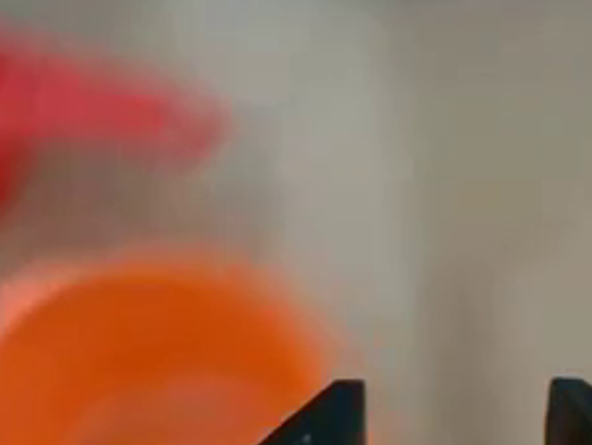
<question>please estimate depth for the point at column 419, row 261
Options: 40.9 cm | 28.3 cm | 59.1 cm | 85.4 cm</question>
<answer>28.3 cm</answer>
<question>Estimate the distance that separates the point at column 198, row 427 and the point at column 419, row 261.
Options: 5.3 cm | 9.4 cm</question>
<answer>9.4 cm</answer>
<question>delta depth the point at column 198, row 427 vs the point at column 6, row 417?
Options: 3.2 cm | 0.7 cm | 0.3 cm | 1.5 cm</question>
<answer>3.2 cm</answer>
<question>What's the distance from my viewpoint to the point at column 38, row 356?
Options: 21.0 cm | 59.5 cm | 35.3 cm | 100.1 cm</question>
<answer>21.0 cm</answer>
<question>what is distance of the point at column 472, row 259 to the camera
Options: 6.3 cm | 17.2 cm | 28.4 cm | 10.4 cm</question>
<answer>28.4 cm</answer>
